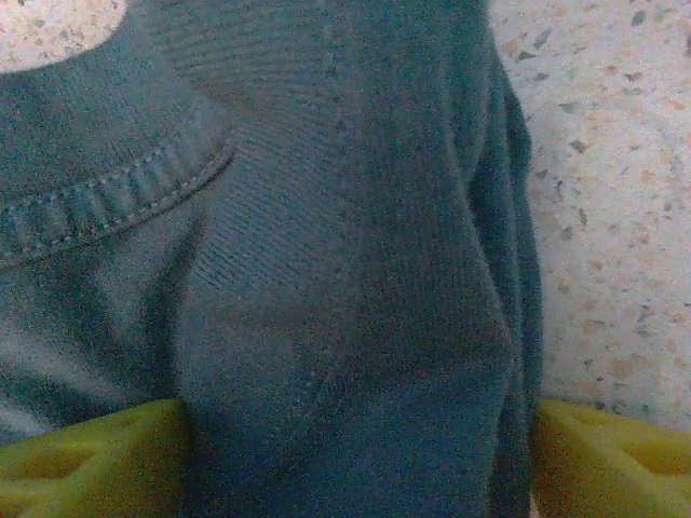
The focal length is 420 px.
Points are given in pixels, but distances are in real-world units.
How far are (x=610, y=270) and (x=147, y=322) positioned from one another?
101 millimetres

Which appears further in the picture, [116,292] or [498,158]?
[116,292]

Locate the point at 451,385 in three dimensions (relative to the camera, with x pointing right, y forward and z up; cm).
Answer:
(1.9, 7.7, -2.2)

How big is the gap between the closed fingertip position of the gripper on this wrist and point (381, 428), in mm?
14

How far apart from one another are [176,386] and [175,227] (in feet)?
0.124

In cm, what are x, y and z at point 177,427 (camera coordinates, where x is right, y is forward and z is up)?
(-3.6, 8.9, -3.5)

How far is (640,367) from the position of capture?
0.271ft

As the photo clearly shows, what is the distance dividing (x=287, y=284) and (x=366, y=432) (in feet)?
0.105

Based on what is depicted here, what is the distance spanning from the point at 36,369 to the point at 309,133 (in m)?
0.089

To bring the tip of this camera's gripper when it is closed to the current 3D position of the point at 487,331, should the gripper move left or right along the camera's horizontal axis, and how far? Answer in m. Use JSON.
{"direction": "right", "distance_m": 0.023}

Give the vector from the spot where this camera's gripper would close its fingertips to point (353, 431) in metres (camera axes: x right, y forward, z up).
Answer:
(0.000, -0.012, 0.002)

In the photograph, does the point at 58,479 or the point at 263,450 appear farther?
the point at 263,450

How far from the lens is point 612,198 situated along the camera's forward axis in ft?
0.258

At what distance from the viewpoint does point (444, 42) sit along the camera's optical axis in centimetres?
6.4

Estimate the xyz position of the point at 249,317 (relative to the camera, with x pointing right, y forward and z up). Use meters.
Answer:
(-0.019, 0.082, -0.011)

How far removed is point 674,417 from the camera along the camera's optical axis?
8.2 cm

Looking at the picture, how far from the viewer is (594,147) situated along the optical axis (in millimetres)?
78

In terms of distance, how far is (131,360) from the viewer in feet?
0.333

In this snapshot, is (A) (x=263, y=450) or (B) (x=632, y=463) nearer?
(B) (x=632, y=463)

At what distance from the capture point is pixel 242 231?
8.1 cm

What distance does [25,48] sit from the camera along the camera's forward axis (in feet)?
0.369

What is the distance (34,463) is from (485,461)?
0.253ft

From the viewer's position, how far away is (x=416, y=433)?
78mm

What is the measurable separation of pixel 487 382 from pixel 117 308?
3.30 inches
